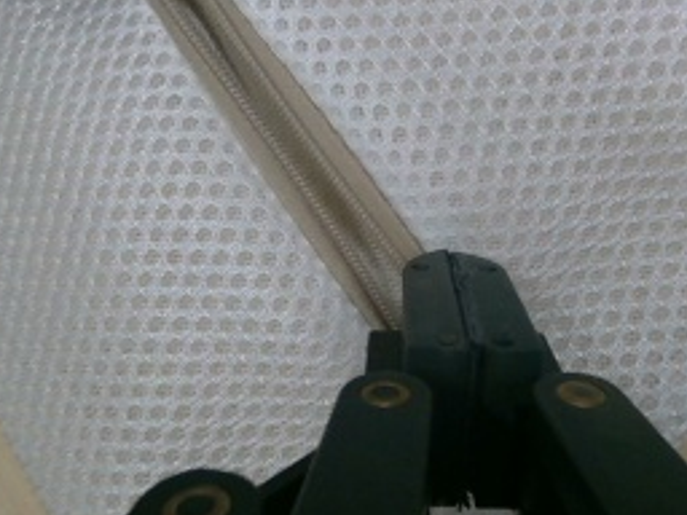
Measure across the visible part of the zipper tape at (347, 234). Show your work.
Real size ≈ 1.7 cm
Edge pixels: (244, 144), (309, 97)
Size in pixels = sqrt((309 - 244)^2 + (144 - 97)^2) = 80 px
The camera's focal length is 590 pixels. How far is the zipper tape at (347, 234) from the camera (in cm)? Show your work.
Distance = focal length * real size / size in pixels = 590 * 1.7 / 80 = 12.5 cm
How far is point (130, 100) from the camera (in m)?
0.12
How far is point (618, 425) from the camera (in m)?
0.06
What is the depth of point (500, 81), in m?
0.12
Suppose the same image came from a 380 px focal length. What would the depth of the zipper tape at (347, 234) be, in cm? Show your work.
Distance = focal length * real size / size in pixels = 380 * 1.7 / 80 = 8.1 cm
